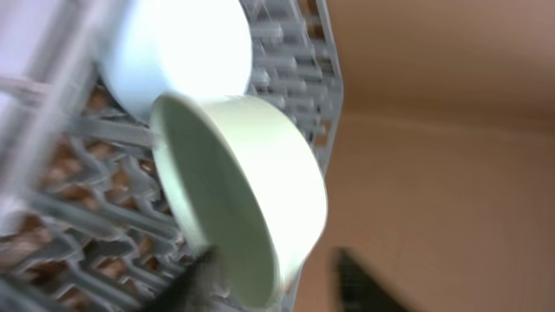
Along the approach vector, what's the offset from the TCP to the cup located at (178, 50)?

10.5 cm.

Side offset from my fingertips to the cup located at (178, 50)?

5.8 cm left.

